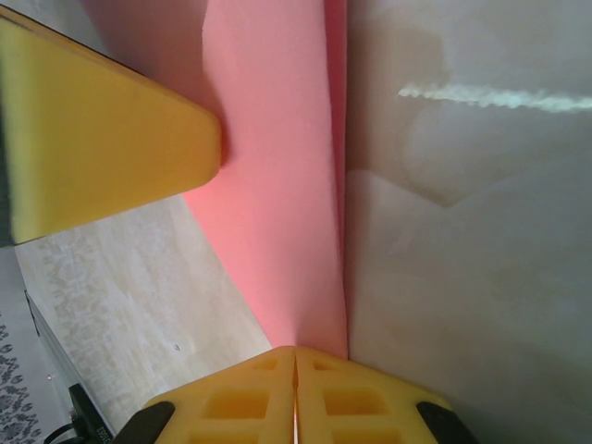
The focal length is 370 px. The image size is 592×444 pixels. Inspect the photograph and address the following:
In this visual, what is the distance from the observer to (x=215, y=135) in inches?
3.13

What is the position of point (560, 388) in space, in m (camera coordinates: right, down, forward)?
(0.038, 0.024, 0.052)

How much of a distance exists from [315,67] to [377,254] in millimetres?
36

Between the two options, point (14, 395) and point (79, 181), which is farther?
point (14, 395)

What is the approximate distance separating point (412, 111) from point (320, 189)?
0.88 inches

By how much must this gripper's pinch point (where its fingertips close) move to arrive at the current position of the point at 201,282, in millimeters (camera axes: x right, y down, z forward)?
(-33, -16, 29)

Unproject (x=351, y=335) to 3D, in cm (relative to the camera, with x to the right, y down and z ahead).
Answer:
(1.2, 2.4, 7.9)

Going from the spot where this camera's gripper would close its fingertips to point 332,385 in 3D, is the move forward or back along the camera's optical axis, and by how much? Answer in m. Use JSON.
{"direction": "back", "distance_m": 0.023}

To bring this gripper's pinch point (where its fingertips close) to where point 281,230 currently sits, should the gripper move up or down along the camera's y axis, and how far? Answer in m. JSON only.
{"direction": "up", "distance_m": 0.034}

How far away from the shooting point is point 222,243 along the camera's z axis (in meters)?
0.103

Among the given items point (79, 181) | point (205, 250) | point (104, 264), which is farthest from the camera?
point (104, 264)

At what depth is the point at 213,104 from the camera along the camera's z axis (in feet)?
0.289

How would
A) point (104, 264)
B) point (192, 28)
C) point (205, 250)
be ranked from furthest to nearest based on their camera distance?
point (104, 264) > point (205, 250) > point (192, 28)

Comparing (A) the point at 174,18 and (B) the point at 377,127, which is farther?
(A) the point at 174,18

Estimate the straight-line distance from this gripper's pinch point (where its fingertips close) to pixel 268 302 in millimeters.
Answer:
17

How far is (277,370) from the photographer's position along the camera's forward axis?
0.076 meters

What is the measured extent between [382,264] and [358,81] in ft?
0.108

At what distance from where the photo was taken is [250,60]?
73 millimetres

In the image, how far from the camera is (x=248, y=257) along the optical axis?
0.313ft

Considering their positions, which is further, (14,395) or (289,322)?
(14,395)

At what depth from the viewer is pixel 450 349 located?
0.063 metres

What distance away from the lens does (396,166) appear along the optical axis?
0.201ft

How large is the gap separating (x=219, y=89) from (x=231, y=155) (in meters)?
0.015

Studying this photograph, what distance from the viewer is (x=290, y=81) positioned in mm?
68

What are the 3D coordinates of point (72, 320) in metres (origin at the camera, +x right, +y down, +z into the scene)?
(-0.190, 0.080, 0.305)

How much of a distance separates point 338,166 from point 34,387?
0.670 metres

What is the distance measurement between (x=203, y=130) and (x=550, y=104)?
0.196ft
